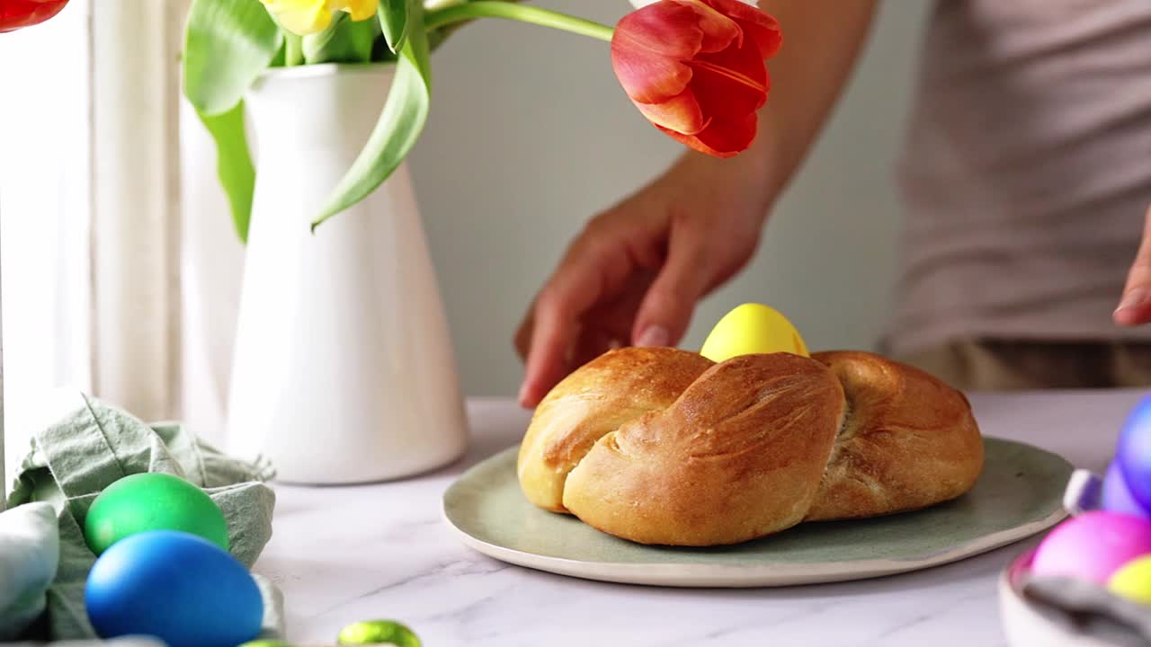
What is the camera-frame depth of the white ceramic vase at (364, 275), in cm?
68.1
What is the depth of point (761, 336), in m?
0.650
